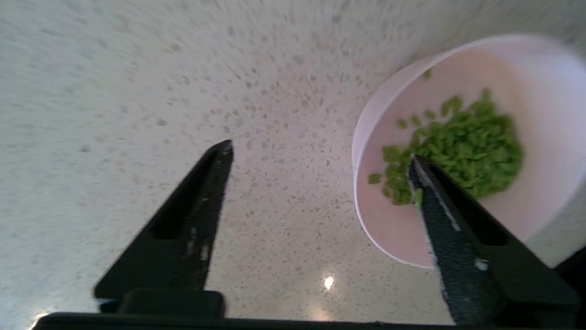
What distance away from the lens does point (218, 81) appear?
0.156m

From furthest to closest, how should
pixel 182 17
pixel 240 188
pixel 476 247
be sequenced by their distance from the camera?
pixel 240 188 → pixel 182 17 → pixel 476 247

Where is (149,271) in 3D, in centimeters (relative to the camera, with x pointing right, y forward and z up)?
(-3.5, 7.1, -2.5)

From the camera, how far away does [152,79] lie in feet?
0.494

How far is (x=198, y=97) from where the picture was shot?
158mm

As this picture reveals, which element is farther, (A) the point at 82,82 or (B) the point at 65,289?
(B) the point at 65,289

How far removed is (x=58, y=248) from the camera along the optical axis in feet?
0.605

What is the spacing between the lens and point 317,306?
245mm

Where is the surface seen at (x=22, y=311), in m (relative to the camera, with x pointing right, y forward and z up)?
(-0.185, 0.201, -0.097)

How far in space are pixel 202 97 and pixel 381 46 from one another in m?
0.101

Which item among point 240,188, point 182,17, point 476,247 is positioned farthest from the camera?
point 240,188

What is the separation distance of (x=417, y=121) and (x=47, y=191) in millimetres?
218

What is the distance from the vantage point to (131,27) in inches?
5.49

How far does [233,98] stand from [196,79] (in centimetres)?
2.1

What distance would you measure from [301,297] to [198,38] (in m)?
0.197

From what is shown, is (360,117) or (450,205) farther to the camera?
(360,117)

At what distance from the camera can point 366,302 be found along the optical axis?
25.5 centimetres

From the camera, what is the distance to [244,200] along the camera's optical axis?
0.190 meters

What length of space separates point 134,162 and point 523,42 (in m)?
0.206

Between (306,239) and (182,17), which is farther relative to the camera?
(306,239)

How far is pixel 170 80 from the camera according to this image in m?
0.152

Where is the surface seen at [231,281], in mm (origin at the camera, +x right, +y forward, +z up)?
(-46, 218, -83)

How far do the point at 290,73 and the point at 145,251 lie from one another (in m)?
0.118
